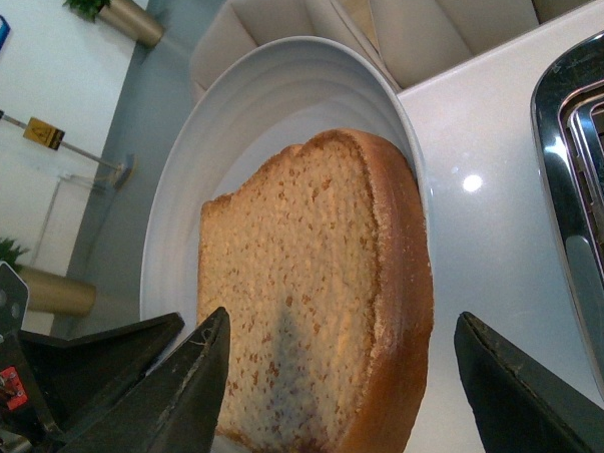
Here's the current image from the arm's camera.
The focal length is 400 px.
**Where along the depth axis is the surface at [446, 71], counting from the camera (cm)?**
58.4 cm

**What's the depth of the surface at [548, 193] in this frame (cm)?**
23.9 cm

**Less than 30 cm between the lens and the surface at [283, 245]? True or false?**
True

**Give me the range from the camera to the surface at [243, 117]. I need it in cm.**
22.2 cm

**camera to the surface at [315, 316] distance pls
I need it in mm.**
120 mm

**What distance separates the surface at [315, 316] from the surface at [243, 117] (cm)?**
13.9 cm

